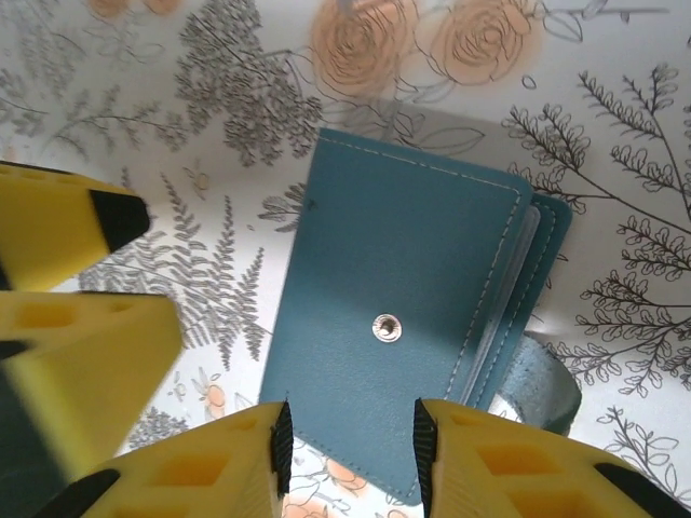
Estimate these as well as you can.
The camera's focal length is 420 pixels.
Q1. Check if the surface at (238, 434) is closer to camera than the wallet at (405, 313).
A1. yes

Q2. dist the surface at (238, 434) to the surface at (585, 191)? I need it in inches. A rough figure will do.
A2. roughly 4 inches

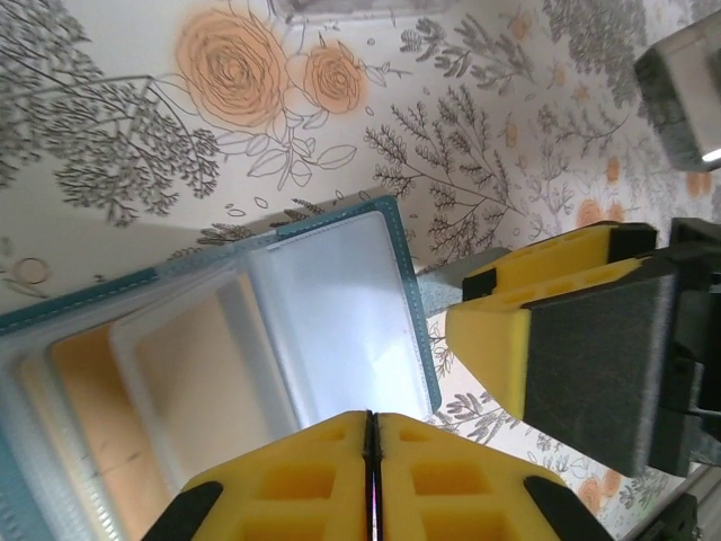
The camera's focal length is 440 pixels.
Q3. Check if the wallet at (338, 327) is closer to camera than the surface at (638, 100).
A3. yes

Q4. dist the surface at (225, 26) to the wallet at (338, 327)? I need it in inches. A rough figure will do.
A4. roughly 5 inches

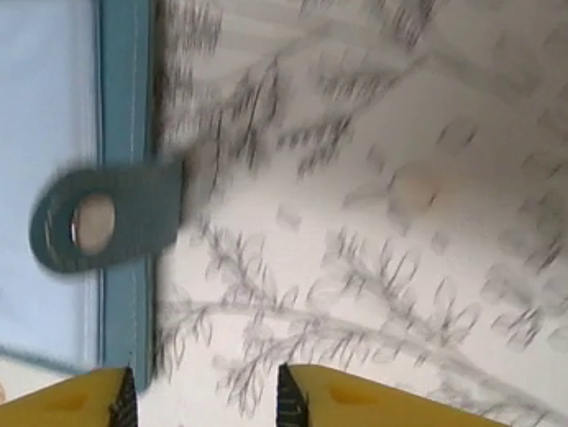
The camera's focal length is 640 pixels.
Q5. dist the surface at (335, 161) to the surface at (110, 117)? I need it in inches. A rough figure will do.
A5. roughly 2 inches

